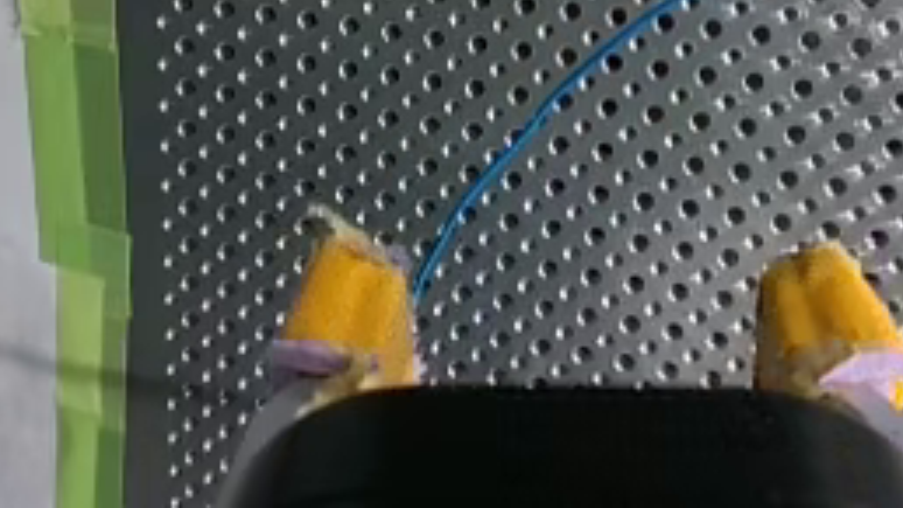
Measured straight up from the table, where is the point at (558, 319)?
0 mm
